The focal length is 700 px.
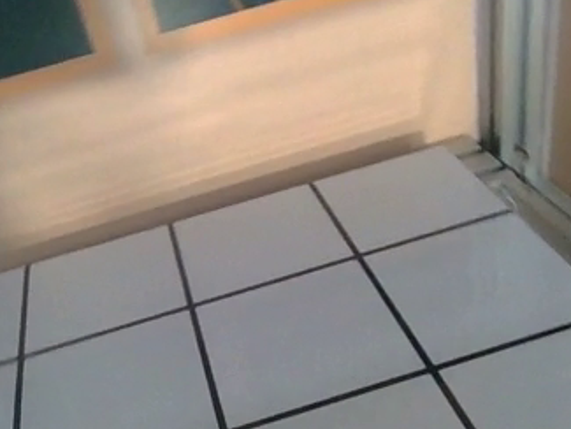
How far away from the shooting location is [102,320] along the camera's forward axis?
391 millimetres

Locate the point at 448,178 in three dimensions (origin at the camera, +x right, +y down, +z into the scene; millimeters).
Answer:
(105, -22, 460)

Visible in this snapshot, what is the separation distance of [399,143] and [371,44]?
79 mm

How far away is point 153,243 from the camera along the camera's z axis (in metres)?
0.453

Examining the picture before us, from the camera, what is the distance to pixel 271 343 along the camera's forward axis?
351 millimetres

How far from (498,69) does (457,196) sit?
119 millimetres

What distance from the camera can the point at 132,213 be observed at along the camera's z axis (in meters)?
0.498

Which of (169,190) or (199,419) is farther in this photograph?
(169,190)

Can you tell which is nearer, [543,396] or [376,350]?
[543,396]

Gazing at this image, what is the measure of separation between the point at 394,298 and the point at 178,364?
118mm

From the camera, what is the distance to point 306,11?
0.470m

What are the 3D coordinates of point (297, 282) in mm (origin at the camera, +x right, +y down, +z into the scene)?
(7, 39, 392)

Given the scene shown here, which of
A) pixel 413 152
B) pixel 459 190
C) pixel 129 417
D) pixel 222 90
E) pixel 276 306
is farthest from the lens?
pixel 413 152

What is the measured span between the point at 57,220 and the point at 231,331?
187 millimetres

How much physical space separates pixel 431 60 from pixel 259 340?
0.258 metres

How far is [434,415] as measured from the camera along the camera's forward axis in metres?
0.295

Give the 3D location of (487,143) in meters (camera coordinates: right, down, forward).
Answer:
(0.149, -0.051, 0.534)

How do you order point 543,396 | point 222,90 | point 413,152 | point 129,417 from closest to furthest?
point 543,396 → point 129,417 → point 222,90 → point 413,152

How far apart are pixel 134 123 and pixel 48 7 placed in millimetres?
88

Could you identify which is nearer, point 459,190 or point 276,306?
point 276,306

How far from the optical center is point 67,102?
452 millimetres

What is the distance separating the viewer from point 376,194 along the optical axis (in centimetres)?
45.9

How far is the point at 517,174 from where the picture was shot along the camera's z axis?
506 millimetres
